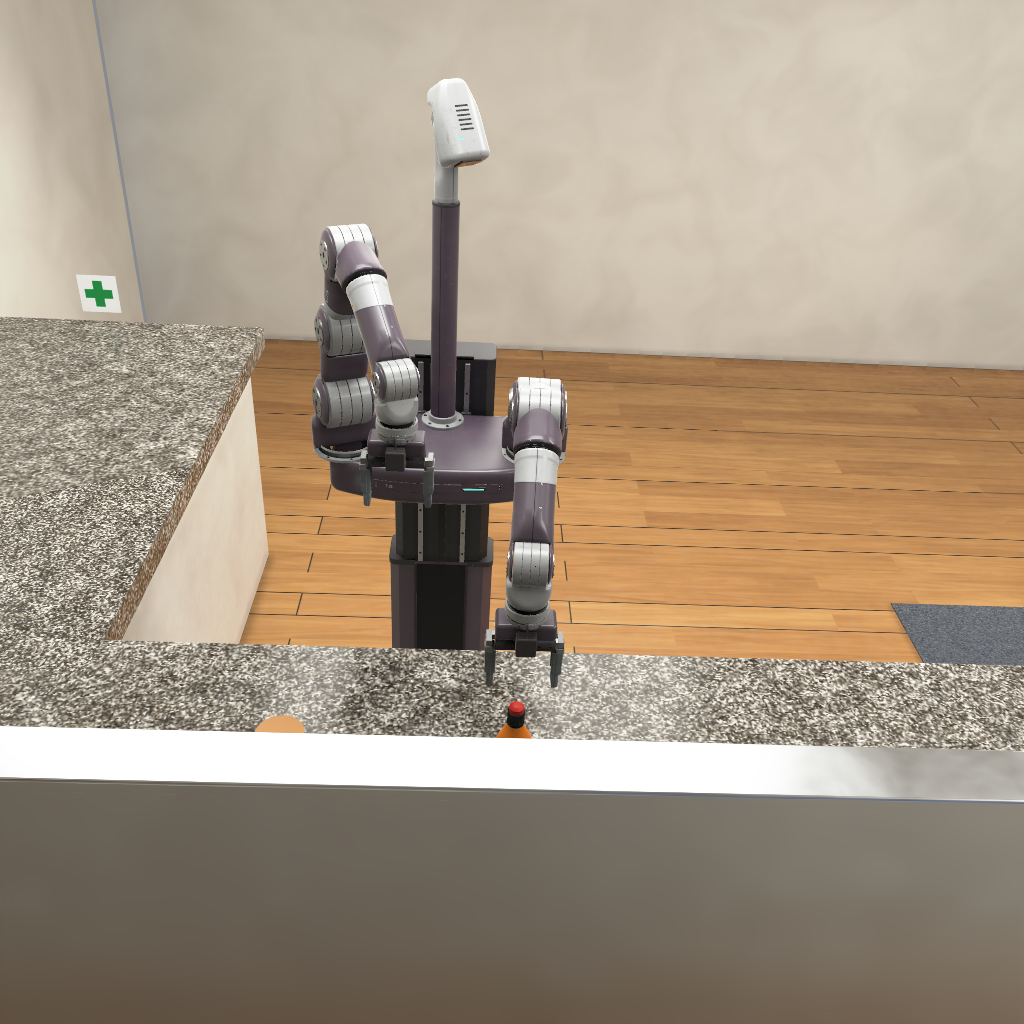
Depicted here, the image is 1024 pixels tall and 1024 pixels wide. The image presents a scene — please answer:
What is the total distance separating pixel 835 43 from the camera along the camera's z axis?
4772 millimetres

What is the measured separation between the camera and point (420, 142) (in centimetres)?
499.1

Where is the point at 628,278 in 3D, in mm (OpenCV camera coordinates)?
(649, -1300, 5404)

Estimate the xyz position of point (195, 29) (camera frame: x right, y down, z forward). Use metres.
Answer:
(-1.530, -2.332, 4.689)

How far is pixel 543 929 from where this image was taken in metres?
0.59

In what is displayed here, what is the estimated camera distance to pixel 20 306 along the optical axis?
3692mm

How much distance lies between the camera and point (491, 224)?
5.23m

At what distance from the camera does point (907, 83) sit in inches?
192.03

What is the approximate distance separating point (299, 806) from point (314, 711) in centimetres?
134.9

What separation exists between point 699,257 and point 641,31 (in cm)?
119.4

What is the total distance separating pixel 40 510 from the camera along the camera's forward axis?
2350mm

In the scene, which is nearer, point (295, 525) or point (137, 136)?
point (295, 525)

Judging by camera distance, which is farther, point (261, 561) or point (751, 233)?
point (751, 233)

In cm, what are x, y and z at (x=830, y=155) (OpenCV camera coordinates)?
(166.2, -186.0, 506.2)

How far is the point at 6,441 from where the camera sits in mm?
2616

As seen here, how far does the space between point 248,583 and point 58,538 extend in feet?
4.08

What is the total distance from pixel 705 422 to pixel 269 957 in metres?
4.57

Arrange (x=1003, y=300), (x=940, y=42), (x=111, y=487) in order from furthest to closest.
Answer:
(x=1003, y=300) → (x=940, y=42) → (x=111, y=487)

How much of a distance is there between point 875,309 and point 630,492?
2.21 meters

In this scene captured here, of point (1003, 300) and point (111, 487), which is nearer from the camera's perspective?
point (111, 487)

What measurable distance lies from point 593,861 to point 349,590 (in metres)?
3.16

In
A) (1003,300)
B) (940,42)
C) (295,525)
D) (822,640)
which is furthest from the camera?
(1003,300)

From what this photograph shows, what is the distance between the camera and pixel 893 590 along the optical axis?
3.83m
